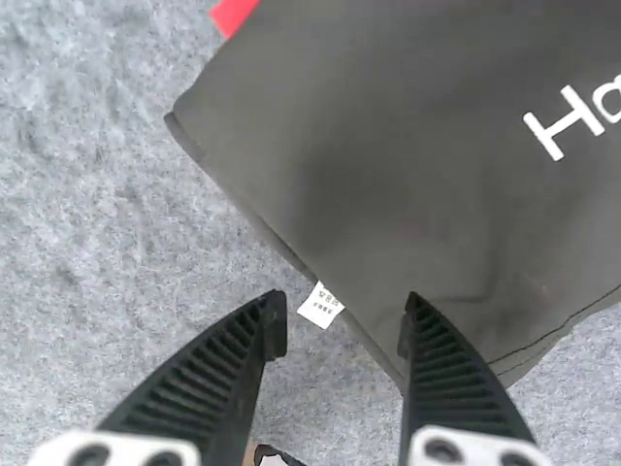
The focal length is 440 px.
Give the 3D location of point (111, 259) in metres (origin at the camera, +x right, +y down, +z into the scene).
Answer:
(-0.101, 0.013, 0.214)

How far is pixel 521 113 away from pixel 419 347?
86 millimetres

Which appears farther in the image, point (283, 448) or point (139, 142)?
point (283, 448)

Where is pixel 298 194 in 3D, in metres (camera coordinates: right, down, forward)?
(-0.007, -0.013, 0.145)

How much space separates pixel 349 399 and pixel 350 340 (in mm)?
38

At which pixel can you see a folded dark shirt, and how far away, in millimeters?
(418, 126), 144 millimeters

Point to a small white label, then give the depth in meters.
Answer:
(320, 304), 0.156 meters

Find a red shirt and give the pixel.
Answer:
(232, 13)

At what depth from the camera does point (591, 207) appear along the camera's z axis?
0.488ft

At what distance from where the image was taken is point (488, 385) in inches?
3.76

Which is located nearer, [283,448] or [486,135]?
[486,135]

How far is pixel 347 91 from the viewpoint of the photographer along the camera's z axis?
140 millimetres

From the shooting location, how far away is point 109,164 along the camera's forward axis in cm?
19.9

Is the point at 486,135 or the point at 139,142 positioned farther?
the point at 139,142

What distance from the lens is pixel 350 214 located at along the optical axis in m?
0.149

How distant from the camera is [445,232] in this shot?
153mm

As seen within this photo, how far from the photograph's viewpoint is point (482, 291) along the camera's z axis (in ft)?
0.528

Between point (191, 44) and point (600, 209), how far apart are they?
6.59 inches

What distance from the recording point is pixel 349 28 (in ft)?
0.447

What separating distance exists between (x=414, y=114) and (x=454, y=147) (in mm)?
17
